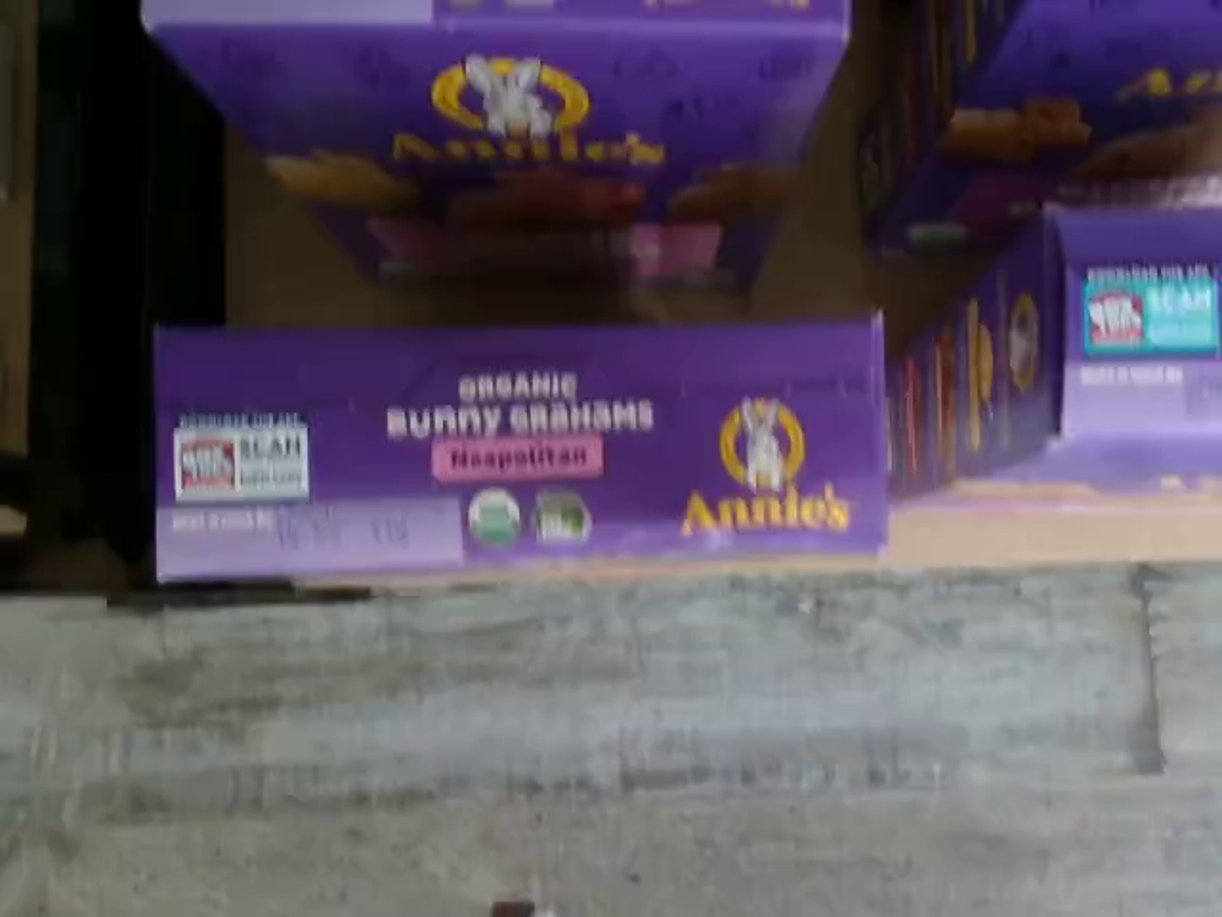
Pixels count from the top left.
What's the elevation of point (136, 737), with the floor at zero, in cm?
0.0
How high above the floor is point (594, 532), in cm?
27.4
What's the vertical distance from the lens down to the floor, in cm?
48.6
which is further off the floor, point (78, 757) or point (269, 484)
point (269, 484)
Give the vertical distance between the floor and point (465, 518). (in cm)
27.6
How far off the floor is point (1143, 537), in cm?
7.1
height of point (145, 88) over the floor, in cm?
12.6
